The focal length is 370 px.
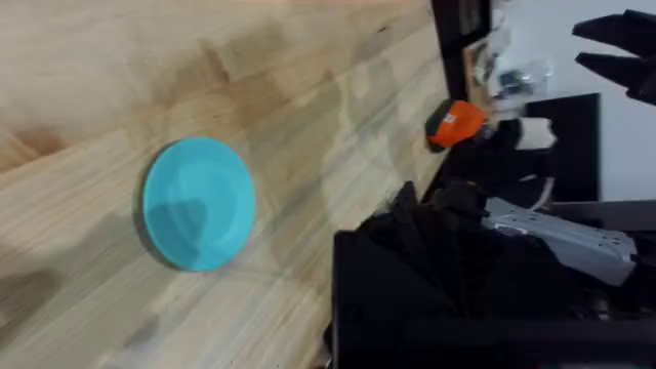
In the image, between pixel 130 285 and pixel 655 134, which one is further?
pixel 655 134

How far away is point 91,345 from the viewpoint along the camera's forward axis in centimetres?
25.0

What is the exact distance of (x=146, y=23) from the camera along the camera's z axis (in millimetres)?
301

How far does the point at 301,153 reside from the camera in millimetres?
458

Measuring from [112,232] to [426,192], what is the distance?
68.1 centimetres

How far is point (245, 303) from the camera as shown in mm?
365

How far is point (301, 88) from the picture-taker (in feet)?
1.533

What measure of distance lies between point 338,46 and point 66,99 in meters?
0.385

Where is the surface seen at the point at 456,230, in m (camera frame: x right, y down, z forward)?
(0.060, 0.019, 0.170)

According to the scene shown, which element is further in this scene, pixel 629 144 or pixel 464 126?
pixel 629 144

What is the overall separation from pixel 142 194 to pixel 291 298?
208 mm

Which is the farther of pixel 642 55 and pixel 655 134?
pixel 655 134

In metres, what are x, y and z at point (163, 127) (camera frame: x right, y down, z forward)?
(-0.133, -0.050, 0.307)

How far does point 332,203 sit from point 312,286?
0.376 ft

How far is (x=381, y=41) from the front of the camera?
0.675 m

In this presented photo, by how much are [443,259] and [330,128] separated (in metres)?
0.377

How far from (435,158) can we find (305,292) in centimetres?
56.1

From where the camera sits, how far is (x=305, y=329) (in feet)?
1.444

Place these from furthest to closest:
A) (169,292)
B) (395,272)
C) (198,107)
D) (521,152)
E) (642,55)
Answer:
(521,152)
(642,55)
(198,107)
(169,292)
(395,272)

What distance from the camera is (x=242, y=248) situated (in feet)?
1.207

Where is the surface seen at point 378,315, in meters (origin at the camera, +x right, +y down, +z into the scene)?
(0.018, 0.043, 0.126)

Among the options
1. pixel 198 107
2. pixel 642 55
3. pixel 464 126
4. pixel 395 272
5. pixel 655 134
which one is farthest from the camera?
pixel 655 134

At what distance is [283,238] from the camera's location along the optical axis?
1.372 ft
